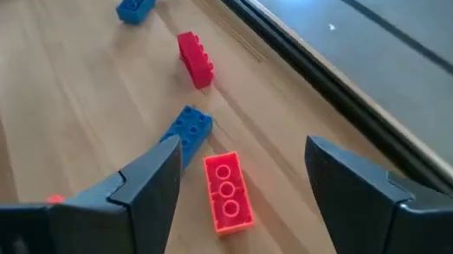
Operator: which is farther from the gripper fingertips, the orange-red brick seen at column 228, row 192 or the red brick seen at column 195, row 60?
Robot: The red brick.
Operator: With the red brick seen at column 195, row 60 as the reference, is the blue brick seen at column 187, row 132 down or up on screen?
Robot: Down.
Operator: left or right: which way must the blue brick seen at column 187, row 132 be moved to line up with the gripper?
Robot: Right.
